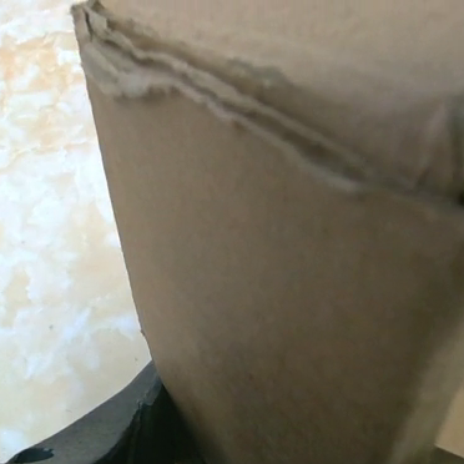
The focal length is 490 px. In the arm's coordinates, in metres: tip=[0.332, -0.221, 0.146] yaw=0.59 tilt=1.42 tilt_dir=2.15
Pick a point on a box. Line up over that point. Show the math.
Box: at (317, 252)
Going straight down, the gripper lands at: (242, 362)
Offset right in the image ≈ 0.004 m
Offset up in the image ≈ -0.029 m, after correcting for the viewing angle (in raw pixels, the point is above the landing spot)
Image right, in the arm's axes = (cos(yaw), sin(yaw)) = (cos(0.59), sin(0.59)) = (0.831, 0.556)
Image up, in the arm's axes = (-sin(yaw), cos(yaw)) = (-0.556, 0.831)
Move = offset right * image right + offset up * image up = 0.004 * (0.831, 0.556) + (-0.029) * (-0.556, 0.831) = (0.019, -0.022) m
Target = tip + move = (0.332, -0.221) + (0.019, -0.022) = (0.351, -0.243) m
Length of the move = sqrt(0.019^2 + (-0.022)^2) = 0.029 m
Lined up before moving (within 0.02 m)? 0.029 >= 0.02, so no
